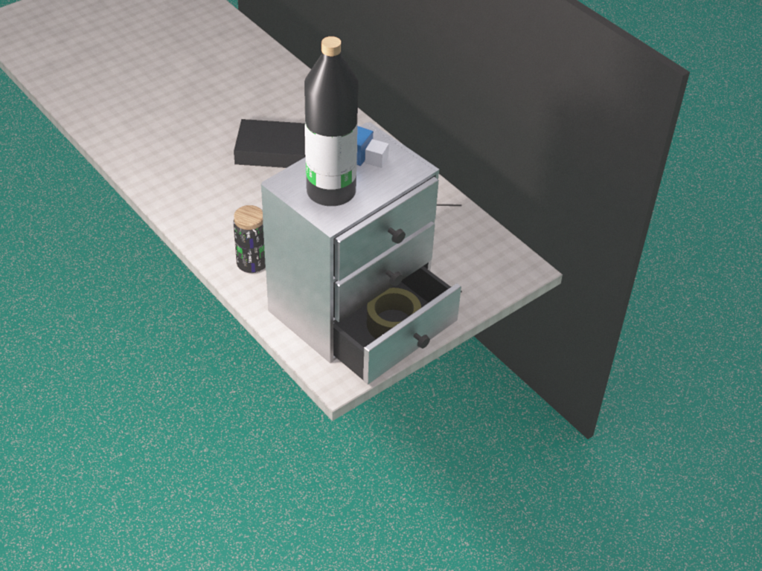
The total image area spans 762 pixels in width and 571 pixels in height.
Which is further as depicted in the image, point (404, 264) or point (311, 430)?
point (311, 430)

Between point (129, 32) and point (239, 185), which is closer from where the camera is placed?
point (239, 185)

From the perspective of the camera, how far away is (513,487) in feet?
9.73

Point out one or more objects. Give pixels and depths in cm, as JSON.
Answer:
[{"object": "cube", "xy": [376, 153], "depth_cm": 212.4}, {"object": "bottle", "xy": [331, 127], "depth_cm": 194.3}]

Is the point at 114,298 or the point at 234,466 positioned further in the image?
the point at 114,298

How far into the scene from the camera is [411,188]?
6.941ft

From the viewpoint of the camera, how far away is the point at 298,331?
90.00 inches

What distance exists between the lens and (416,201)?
2.13m

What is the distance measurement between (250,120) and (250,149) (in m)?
0.10

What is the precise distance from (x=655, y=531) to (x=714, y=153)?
1506 mm

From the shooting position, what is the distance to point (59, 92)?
2.81 meters

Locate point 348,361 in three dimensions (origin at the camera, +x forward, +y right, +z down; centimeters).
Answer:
(222.4, -6.1, 14.3)

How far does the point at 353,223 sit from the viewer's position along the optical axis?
204.2 centimetres

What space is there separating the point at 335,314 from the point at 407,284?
0.856ft

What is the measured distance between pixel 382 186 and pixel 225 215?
539mm

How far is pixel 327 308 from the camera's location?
84.70 inches

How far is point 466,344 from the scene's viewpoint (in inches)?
129.50

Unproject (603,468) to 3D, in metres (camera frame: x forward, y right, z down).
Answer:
(3.015, 0.566, 0.464)
